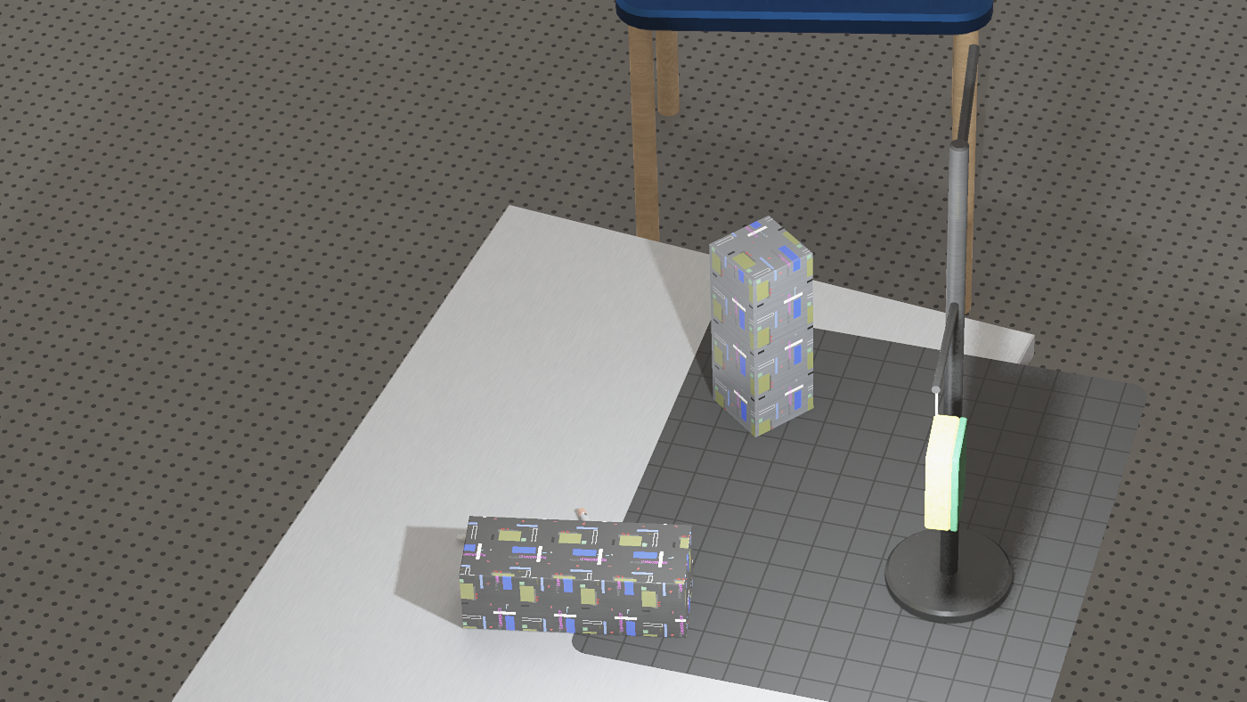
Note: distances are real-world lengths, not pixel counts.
Between the point at (558, 522) and the point at (560, 36), the distance is one hundred eighty-five centimetres.
In camera coordinates, the point at (573, 572) has a depth of three hundred eighty-eight centimetres.
Between the box seen at (576, 576) and the point at (560, 36), the one lying at greater depth is the point at (560, 36).
From the lens, the sponge seen at (945, 472) is about three hundred sixty-one centimetres away.
The range offset of the point at (1097, 566) beyond the point at (558, 522) is ninety-eight centimetres.
